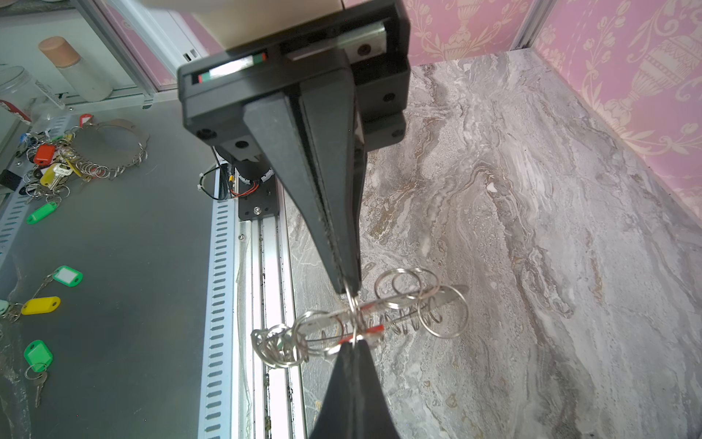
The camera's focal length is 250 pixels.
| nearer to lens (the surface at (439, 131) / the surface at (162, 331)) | surface at (162, 331) |
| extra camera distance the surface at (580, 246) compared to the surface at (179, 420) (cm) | 10.3 |
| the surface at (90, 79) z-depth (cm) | 57.3 |
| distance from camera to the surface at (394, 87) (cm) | 12.1 |
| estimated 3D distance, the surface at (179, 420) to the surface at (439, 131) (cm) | 62.1 |
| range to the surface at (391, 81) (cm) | 11.8 |
